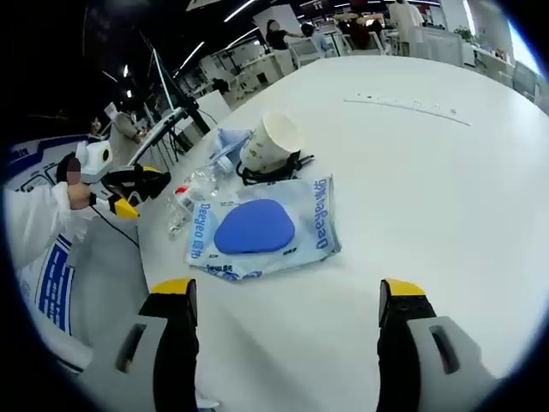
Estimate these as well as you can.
Q1. Answer this for the image: pixel (377, 267) closer to the camera than pixel (177, 241)?
A1. yes

Q2. Give me the range from the camera to pixel (324, 211).
A2. around 17.5 centimetres

Q3. Is pixel (217, 223) nearer the camera than pixel (220, 171) is?
A3. yes

